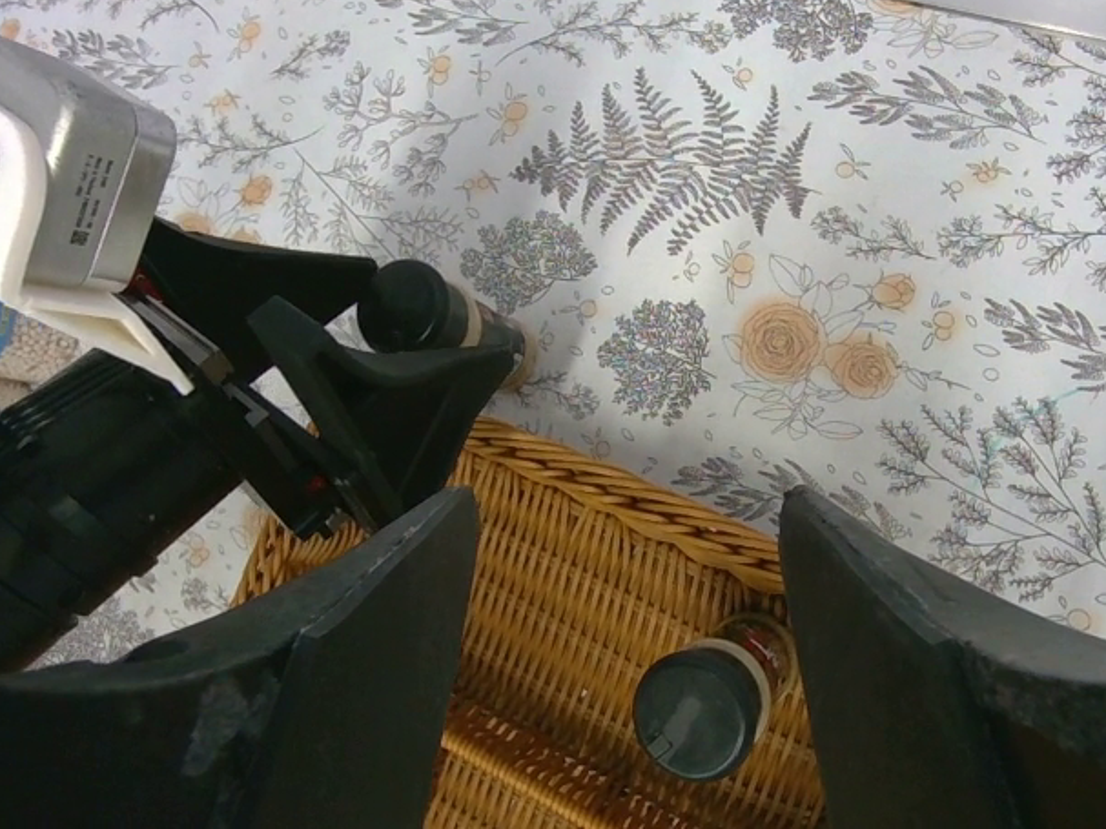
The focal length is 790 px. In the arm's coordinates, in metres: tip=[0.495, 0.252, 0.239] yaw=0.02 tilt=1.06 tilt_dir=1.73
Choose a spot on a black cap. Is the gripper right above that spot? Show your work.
Black cap: at (698, 696)
Where the gripper would land: (734, 516)
Offset right in the picture ≈ -0.006 m
Offset up in the picture ≈ -0.058 m
Picture right, in the arm's axes = (cos(yaw), sin(yaw)) = (cos(0.02), sin(0.02)) = (1.000, 0.020)
Picture up, in the arm's axes = (-sin(yaw), cos(yaw)) = (-0.020, 1.000)
Move = offset right × picture right + offset up × picture up = -0.006 × (1.000, 0.020) + (-0.058) × (-0.020, 1.000) = (-0.005, -0.058) m
Goal = tip + move = (0.495, 0.252) + (-0.005, -0.058) = (0.490, 0.194) m
Length of the move = √((-0.005)² + (-0.058)²) = 0.058 m
Lined up (within 0.02 m)? 0.058 ≥ 0.02, so no
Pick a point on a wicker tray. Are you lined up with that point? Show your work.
Wicker tray: at (613, 565)
Where the gripper would land: (734, 516)
Offset right in the picture ≈ -0.064 m
Offset up in the picture ≈ -0.021 m
Picture right, in the arm's axes = (cos(yaw), sin(yaw)) = (cos(0.02), sin(0.02)) = (1.000, 0.020)
Picture up, in the arm's axes = (-sin(yaw), cos(yaw)) = (-0.020, 1.000)
Move = offset right × picture right + offset up × picture up = -0.064 × (1.000, 0.020) + (-0.021) × (-0.020, 1.000) = (-0.064, -0.022) m
Goal = tip + move = (0.495, 0.252) + (-0.064, -0.022) = (0.431, 0.230) m
Length of the move = √((-0.064)² + (-0.022)²) = 0.068 m
Lined up (within 0.02 m)? 0.068 ≥ 0.02, so no
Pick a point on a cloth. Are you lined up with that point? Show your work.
Cloth: at (946, 265)
Where the gripper would land: (734, 516)
Offset right in the picture ≈ 0.094 m
Offset up in the picture ≈ 0.116 m
Picture right, in the arm's axes = (cos(yaw), sin(yaw)) = (cos(0.02), sin(0.02)) = (1.000, 0.020)
Picture up, in the arm's axes = (-sin(yaw), cos(yaw)) = (-0.020, 1.000)
Move = offset right × picture right + offset up × picture up = 0.094 × (1.000, 0.020) + 0.116 × (-0.020, 1.000) = (0.092, 0.118) m
Goal = tip + move = (0.495, 0.252) + (0.092, 0.118) = (0.587, 0.370) m
Length of the move = √(0.092² + 0.118²) = 0.150 m
Lined up (within 0.02 m)? 0.150 ≥ 0.02, so no
